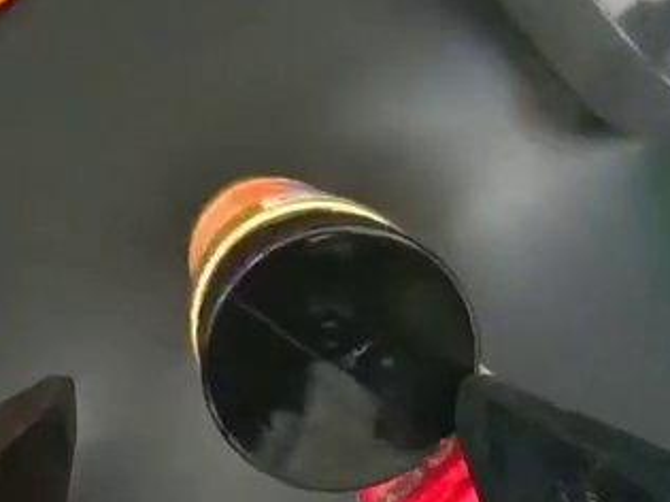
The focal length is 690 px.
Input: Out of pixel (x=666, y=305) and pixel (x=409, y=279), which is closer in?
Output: Pixel (x=409, y=279)
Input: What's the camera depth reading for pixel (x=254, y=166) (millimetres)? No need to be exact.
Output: Around 215mm
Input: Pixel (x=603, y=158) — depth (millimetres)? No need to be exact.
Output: Around 222mm
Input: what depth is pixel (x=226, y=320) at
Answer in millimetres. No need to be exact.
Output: Around 104mm
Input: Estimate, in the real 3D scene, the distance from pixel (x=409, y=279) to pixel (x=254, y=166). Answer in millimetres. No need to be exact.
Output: Around 114mm
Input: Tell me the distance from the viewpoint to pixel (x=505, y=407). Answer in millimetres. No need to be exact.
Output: Around 98mm
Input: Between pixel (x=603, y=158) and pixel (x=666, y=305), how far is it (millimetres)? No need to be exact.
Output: Around 50mm
